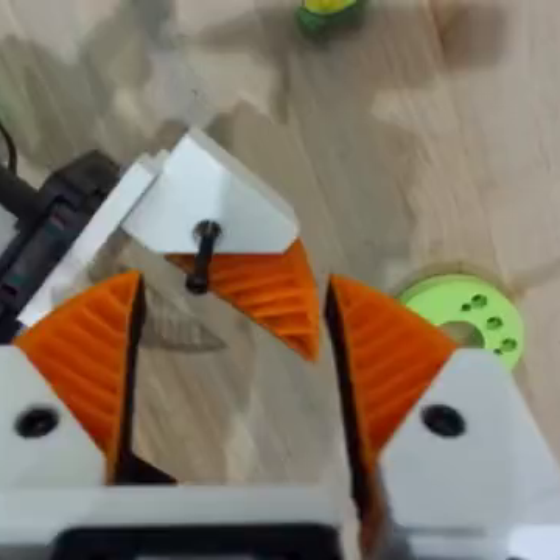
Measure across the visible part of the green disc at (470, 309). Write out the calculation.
Real span ~ 7.8 cm
Opposite edges: (422, 281), (524, 341)
Span in the image = sqrt((524 - 422)**2 + (341 - 281)**2) = 118 px
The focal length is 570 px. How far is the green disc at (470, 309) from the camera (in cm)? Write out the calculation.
Distance = focal length * real span / span in the image = 570 * 7.8 / 118 = 37.7 cm
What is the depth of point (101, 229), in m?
0.189
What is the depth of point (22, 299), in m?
0.198
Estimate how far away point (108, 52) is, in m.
0.352
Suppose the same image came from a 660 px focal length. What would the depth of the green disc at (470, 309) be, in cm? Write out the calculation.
Distance = focal length * real span / span in the image = 660 * 7.8 / 118 = 43.6 cm
